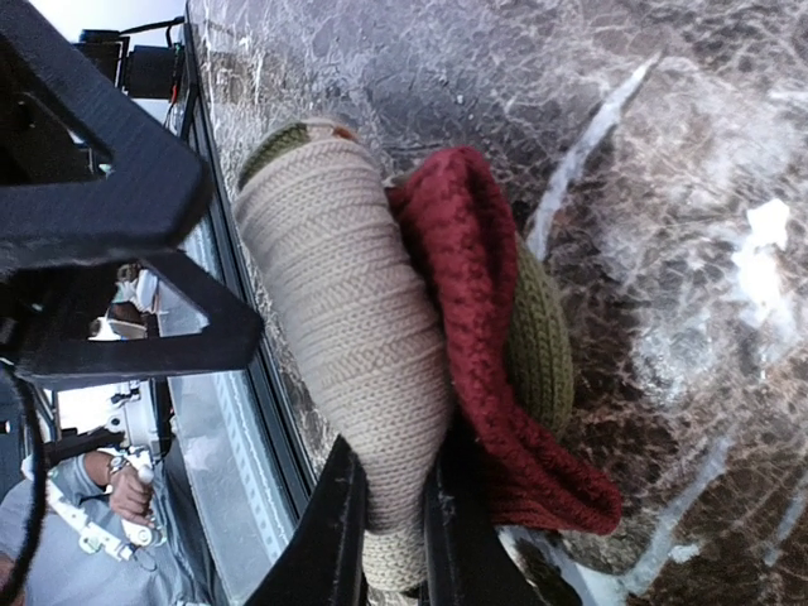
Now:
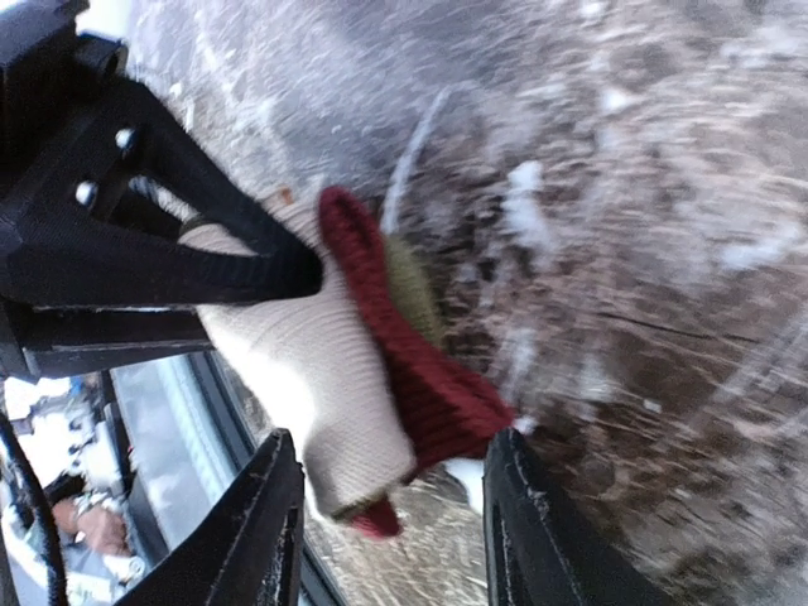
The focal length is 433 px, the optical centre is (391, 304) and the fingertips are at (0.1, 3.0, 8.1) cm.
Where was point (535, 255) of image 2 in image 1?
[766, 343]
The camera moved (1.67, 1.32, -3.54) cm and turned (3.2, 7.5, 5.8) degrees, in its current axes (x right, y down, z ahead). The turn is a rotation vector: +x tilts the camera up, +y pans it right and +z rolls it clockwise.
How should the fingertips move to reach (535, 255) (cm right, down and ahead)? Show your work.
Same point in image 1: (766, 343)
Lens distortion: too large to triangulate
Depth: about 8.7 cm
Right of the camera = (x - centre x) * depth / focal length = (535 - 391) * 8.7 / 433 = 2.9 cm
Down from the camera = (y - centre y) * depth / focal length = (255 - 304) * 8.7 / 433 = -1.0 cm
From the fingertips = (right, down, depth) - fingertips = (2.9, -1.0, 8.7) - (0.1, 3.0, 8.1) = (2.8, -4.0, 0.6) cm
Would the fingertips close on that exact spot? no
